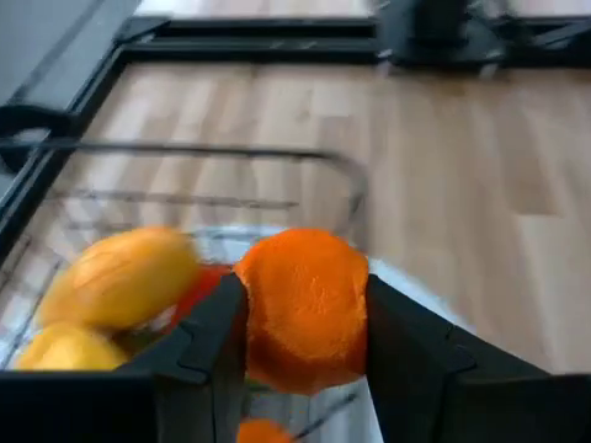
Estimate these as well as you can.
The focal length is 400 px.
Between the point at 554,30 and the small orange fruit seen at 303,308, the one closer to the camera is the small orange fruit seen at 303,308.
The point at 64,387 has a depth from the camera of 33 millimetres.
Between the point at 235,176 and the point at 164,68, the one more in the foreground is the point at 235,176.
The depth gap between the point at 425,324 and the farther point at 358,229 is 245 millimetres.
The depth of the point at 254,163 is 369 millimetres.
